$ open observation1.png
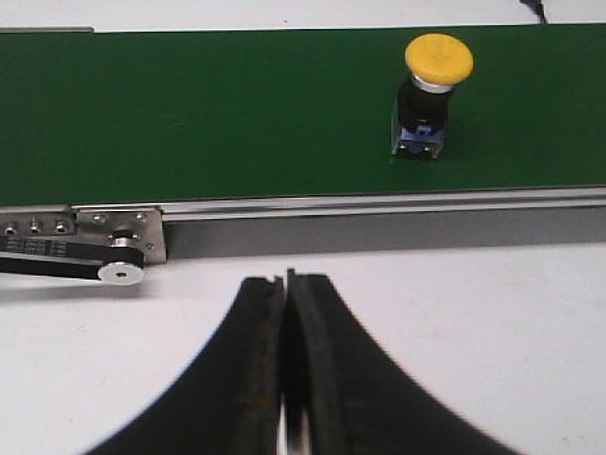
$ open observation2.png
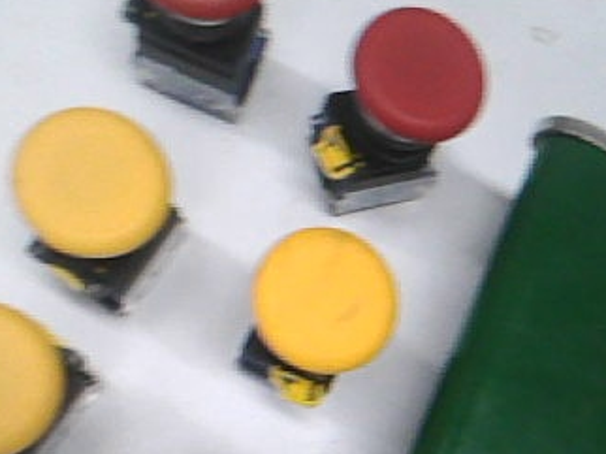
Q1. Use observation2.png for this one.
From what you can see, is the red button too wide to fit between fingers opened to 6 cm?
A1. No

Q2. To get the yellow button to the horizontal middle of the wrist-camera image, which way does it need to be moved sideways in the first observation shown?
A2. Left

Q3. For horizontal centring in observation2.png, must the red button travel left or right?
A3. Left

